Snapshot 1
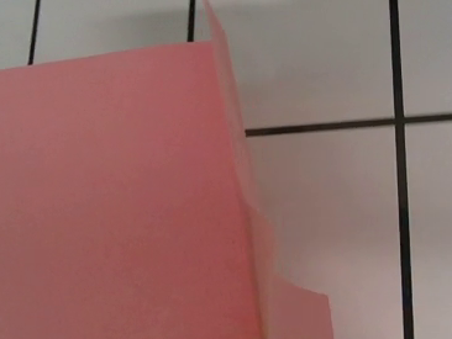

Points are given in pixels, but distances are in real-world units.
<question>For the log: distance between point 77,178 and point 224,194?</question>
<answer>About 5.2 cm.</answer>
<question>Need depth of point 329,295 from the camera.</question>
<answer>About 19.9 cm.</answer>
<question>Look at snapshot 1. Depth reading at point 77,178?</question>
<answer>About 17.4 cm.</answer>
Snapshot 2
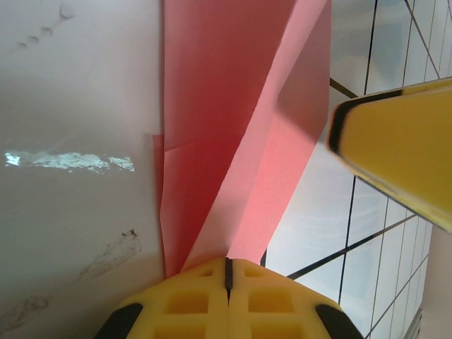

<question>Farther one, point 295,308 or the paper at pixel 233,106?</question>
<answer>The paper at pixel 233,106.</answer>
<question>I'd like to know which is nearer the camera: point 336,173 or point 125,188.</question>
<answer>Point 125,188.</answer>
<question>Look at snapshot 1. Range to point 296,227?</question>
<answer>About 21.0 cm.</answer>
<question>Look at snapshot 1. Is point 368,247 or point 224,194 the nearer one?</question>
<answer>Point 224,194.</answer>
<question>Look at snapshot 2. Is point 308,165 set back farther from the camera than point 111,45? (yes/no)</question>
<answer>Yes.</answer>
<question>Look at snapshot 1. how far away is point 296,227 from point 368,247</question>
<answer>About 3.2 cm.</answer>
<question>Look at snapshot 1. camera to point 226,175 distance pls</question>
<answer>About 16.5 cm.</answer>
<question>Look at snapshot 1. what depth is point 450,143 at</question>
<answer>About 19.5 cm.</answer>
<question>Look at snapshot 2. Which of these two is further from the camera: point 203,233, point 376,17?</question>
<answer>Point 376,17.</answer>
